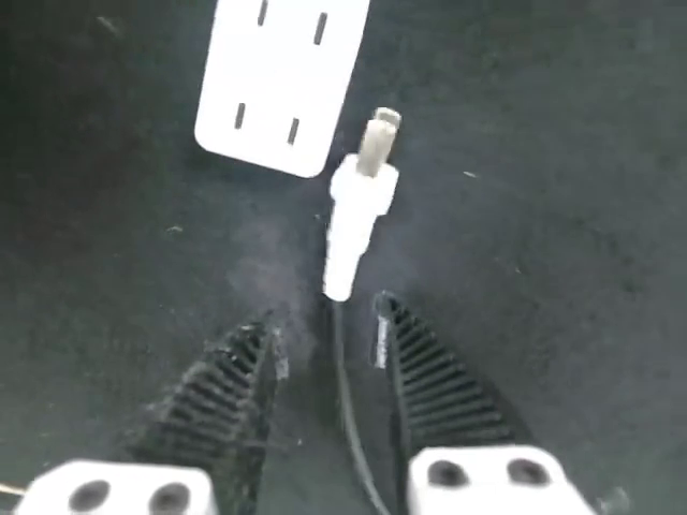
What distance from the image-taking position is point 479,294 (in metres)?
0.151

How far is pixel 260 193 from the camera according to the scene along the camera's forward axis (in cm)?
13.5

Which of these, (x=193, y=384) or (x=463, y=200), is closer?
(x=193, y=384)

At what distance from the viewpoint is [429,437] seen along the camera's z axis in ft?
0.280

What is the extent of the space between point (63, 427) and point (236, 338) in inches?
3.51

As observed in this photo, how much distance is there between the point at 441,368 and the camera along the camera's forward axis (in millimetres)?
100

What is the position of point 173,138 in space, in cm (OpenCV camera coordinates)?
(-4.3, -2.9, 12.8)

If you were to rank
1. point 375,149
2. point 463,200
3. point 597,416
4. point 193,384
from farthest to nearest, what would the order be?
point 597,416 → point 463,200 → point 375,149 → point 193,384

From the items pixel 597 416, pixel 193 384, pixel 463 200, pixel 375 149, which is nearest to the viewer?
pixel 193 384

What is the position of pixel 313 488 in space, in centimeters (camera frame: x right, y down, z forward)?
(-0.9, 8.6, 17.7)

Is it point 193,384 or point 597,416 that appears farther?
point 597,416

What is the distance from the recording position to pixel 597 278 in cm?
15.2

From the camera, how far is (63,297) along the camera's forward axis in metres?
0.142

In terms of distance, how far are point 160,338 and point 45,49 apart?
83 millimetres

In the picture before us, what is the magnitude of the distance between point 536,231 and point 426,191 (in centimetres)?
3.6

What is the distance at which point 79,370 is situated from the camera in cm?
15.2

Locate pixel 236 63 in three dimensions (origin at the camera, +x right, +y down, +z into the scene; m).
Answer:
(-0.022, -0.040, 0.105)

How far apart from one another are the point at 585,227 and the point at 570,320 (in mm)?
31

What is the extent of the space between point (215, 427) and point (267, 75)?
0.072m

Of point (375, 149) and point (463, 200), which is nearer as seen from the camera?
point (375, 149)

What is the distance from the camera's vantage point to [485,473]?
2.95 inches

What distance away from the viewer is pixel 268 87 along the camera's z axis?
10.7 cm

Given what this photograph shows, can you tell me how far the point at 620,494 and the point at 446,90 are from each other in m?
0.170
